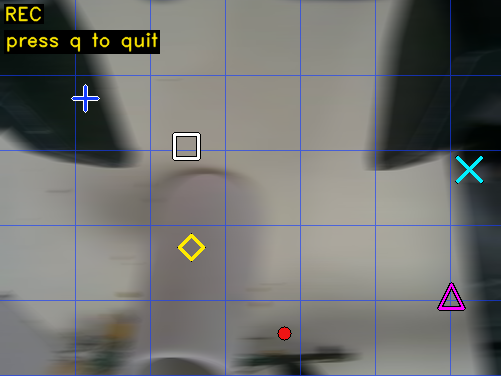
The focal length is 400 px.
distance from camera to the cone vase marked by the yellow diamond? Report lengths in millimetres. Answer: 236 millimetres
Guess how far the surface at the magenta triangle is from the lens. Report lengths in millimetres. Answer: 349 millimetres
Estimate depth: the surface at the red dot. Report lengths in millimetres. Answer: 393 millimetres
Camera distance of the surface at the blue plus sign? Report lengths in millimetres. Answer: 87 millimetres
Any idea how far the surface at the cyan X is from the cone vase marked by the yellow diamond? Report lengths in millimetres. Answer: 986 millimetres
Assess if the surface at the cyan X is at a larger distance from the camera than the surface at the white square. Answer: yep
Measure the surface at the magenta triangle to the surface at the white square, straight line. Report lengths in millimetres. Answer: 268 millimetres
